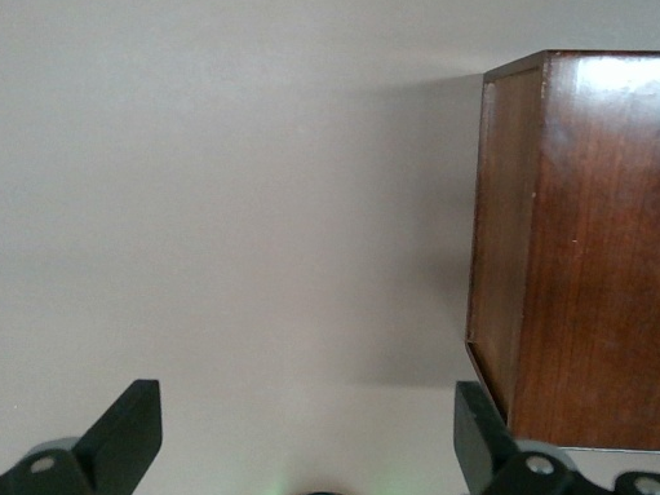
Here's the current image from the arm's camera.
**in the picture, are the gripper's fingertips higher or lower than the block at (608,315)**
The gripper's fingertips are lower in the picture.

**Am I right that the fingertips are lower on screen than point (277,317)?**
Yes.

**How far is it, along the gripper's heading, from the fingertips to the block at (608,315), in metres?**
Along where the gripper points, the separation between its tips and the block at (608,315) is 0.26 m.

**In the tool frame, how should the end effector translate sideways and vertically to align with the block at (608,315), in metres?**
Aligning the claw with the block at (608,315) in the tool frame takes 0.24 m right and 0.04 m down.

